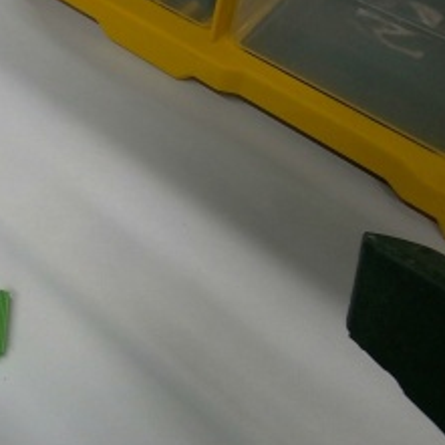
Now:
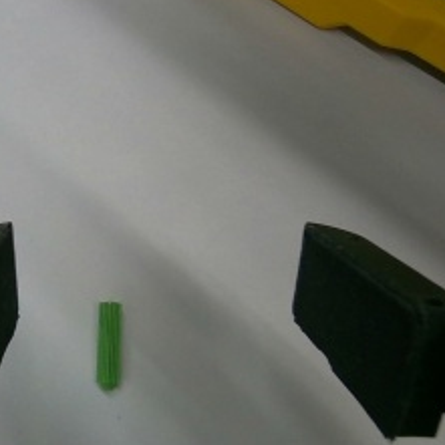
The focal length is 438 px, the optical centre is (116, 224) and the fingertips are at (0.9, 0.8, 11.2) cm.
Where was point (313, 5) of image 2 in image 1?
[167, 61]
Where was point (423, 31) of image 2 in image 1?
[238, 79]
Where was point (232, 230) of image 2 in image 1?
[106, 237]
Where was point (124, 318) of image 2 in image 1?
[13, 302]
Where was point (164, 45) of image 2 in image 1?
[56, 96]
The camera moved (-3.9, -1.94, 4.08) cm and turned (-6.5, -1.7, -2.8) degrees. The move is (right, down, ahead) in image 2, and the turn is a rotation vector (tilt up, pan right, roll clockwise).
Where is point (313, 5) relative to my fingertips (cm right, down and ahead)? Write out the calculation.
In image 1: (167, 61)
Lens distortion: small
Corrected for the turn = (167, 61) rotated by (6.5, 1.7, 2.8) degrees = (193, 4)
Parallax in x = 193 - 313 = -120 px
Pixels from centre = 193 - 116 = 77 px
Depth = (focal length * move right - pixels from centre * move ahead) / parallax = (438 * (-3.9) - 77 * 4.08) / (-120) = (-1708.2 - 314.16) / (-120) = -2022.36 / (-120) = 16.9 cm
Right of the camera = (x - centre x) * depth / focal length = (313 - 116) * 16.9 / 438 = 7.6 cm
Down from the camera = (y - centre y) * depth / focal length = (5 - 224) * 16.9 / 438 = -8.4 cm
Offset = (right, down, depth) - fingertips = (7.6, -8.4, 16.9) - (0.9, 0.8, 11.2) = (6.7, -9.2, 5.7) cm
Would the fingertips close on that exact spot? no
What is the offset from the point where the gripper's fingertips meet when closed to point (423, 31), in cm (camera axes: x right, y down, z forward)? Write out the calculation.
In image 1: (238, 79)
Lens distortion: small
Corrected for the turn = (238, 79) rotated by (6.5, 1.7, 2.8) degrees = (267, 27)
Parallax in x = 267 - 423 = -156 px
Pixels from centre = 267 - 116 = 151 px
Depth = (focal length * move right - pixels from centre * move ahead) / parallax = (438 * (-3.9) - 151 * 4.08) / (-156) = (-1708.2 - 616.08) / (-156) = -2324.28 / (-156) = 14.9 cm
Right of the camera ≈ 10.6 cm
Down from the camera ≈ -6.7 cm
Offset = (right, down, depth) - fingertips = (10.6, -6.7, 14.9) - (0.9, 0.8, 11.2) = (9.7, -7.5, 3.7) cm
Would the fingertips close on that exact spot? no
